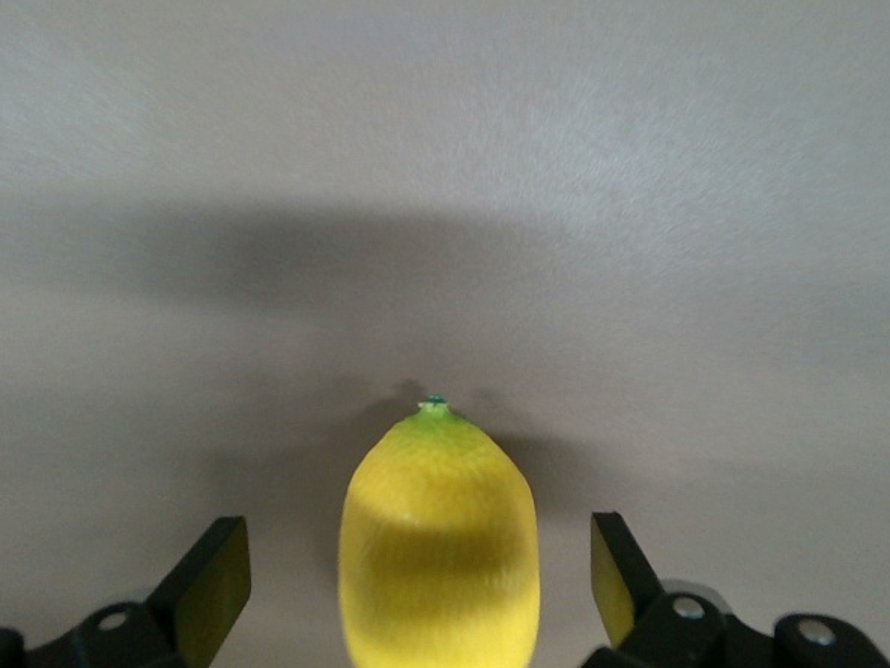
Q1. How far away from the fingertips is the lemon (cm)?
A1. 2.3 centimetres away.

